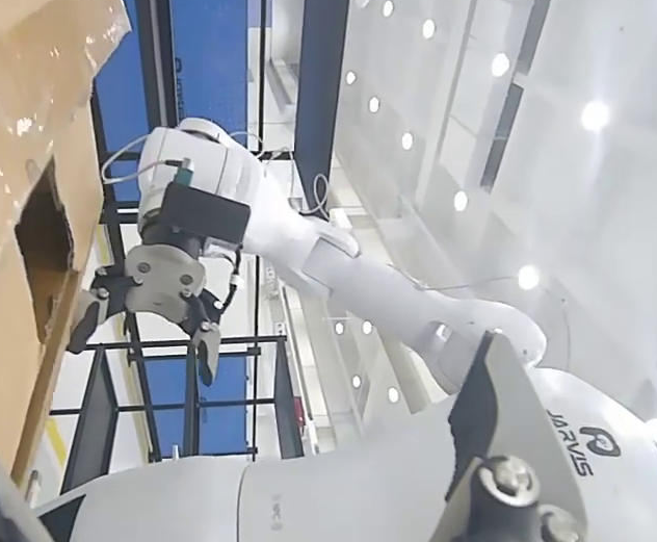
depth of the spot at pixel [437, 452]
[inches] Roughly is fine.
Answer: 20 inches
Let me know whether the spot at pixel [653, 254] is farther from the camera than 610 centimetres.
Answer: nope
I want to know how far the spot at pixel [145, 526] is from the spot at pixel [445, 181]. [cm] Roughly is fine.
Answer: 587 centimetres
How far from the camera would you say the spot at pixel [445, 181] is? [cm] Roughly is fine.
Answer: 601 centimetres
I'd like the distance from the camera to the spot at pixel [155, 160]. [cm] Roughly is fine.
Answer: 48 centimetres
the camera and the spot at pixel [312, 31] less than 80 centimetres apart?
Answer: nope
